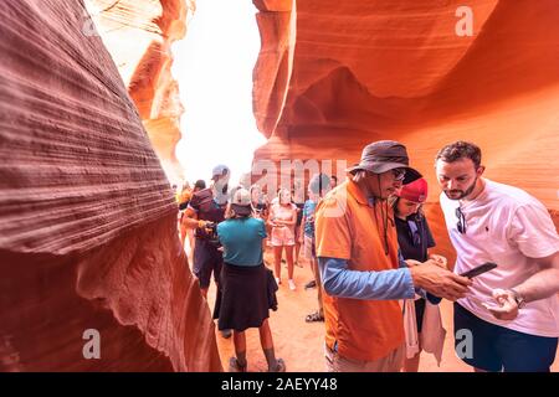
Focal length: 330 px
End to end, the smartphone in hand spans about 16 centimeters.
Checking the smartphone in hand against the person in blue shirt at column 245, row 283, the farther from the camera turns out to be the person in blue shirt.
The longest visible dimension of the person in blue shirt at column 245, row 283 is 149 centimeters.
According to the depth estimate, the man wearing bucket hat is 159 centimeters from the camera.
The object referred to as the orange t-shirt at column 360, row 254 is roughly 88 centimeters long.
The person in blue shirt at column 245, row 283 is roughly 45 centimeters across.
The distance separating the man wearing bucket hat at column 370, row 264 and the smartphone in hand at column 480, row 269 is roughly 50 centimeters.
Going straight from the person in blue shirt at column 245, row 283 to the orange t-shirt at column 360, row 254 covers 135 centimeters.
